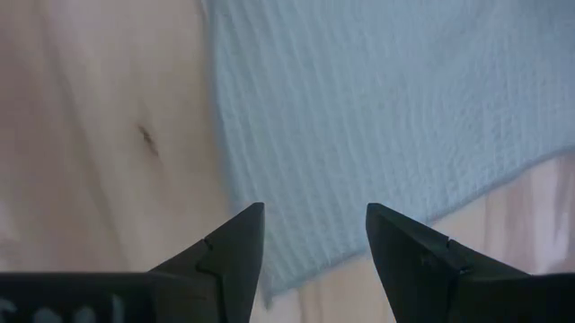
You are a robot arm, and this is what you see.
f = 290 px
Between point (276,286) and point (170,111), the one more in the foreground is point (170,111).
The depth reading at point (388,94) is 0.153 metres.
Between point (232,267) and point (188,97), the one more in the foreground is point (232,267).
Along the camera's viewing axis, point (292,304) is 0.160 metres out.
